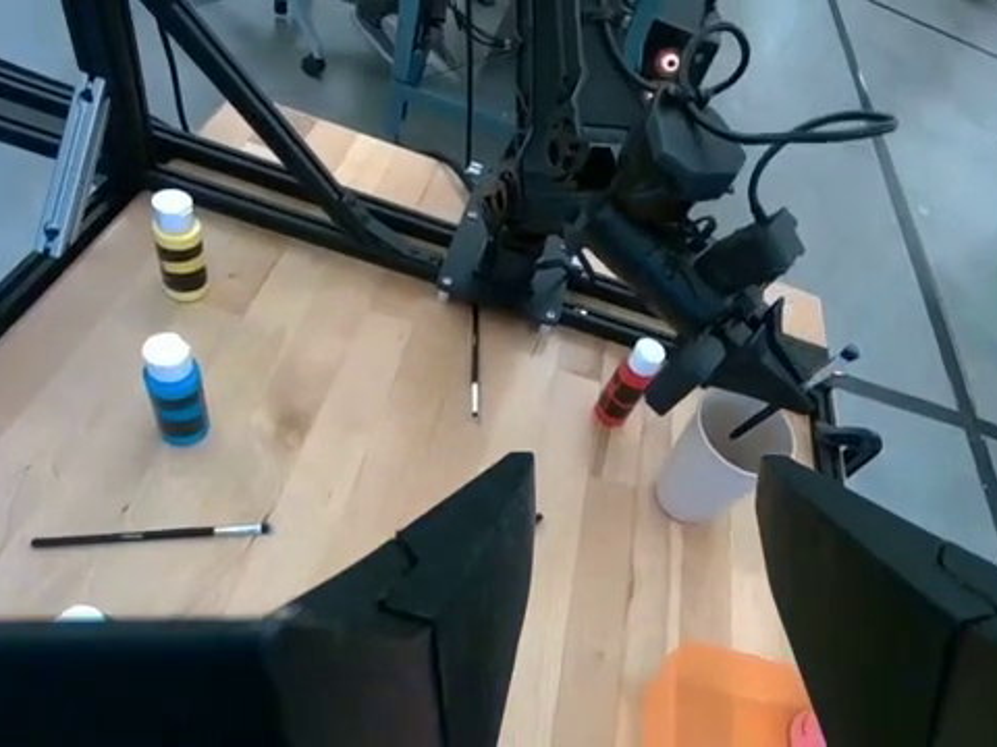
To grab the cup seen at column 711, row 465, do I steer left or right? Right
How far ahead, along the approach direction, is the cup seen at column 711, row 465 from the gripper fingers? 37.0 cm
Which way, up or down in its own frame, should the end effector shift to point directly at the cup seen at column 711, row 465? Down
